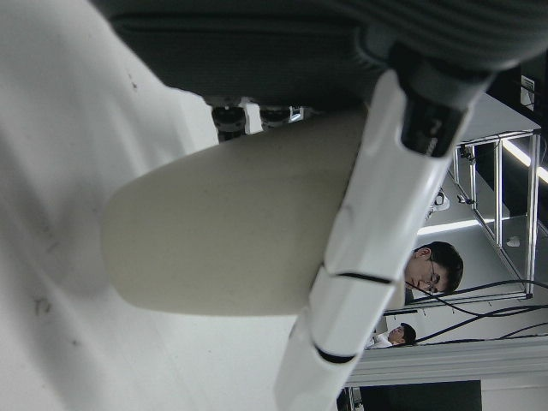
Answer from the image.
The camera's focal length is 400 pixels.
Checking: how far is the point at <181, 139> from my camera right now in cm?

Its depth is about 28.8 cm.

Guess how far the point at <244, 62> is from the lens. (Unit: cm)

Estimated at 8.3 cm.

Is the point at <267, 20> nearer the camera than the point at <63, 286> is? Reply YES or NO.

YES

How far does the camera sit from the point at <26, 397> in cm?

Around 13.6 cm.

